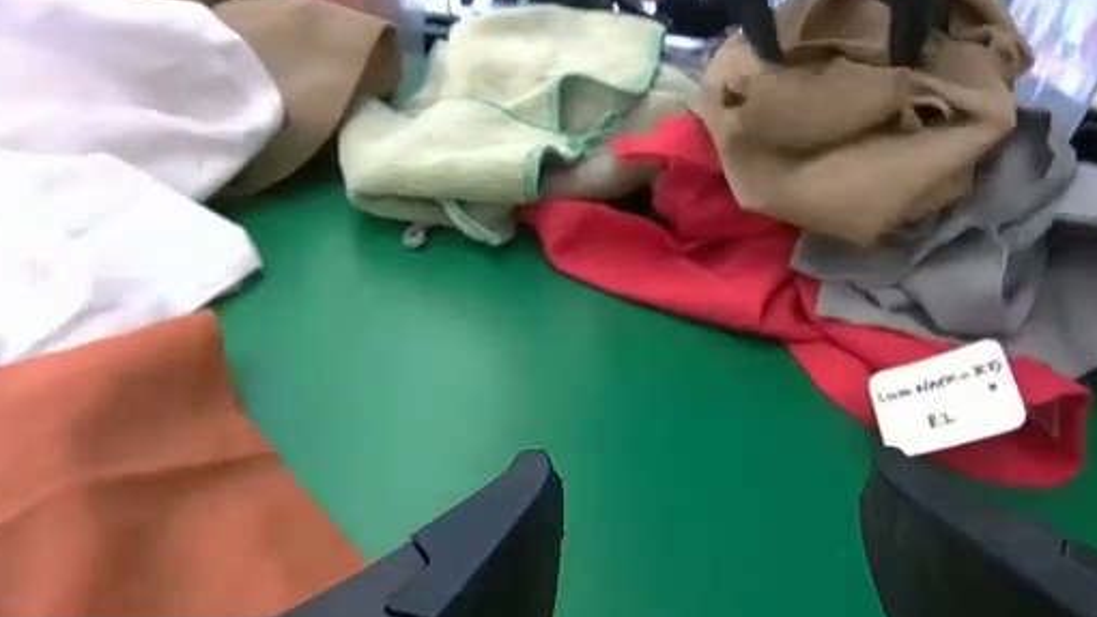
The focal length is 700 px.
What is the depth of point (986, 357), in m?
0.230
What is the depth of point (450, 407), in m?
0.265
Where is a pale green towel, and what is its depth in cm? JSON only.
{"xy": [549, 78], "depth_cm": 39.5}
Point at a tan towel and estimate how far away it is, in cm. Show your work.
Pixel: (857, 136)
Endpoints: (727, 173), (1016, 29)
Size in the image = sqrt((1016 - 727)^2 + (173 - 29)^2) = 323 px
True size ≈ 14.2 cm
Distance = focal length * true size / size in the image = 700 * 14.2 / 323 = 30.8 cm
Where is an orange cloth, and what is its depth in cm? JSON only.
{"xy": [134, 517], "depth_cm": 19.7}
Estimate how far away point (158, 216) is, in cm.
30.3
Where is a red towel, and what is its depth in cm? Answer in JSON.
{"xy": [704, 269], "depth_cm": 33.8}
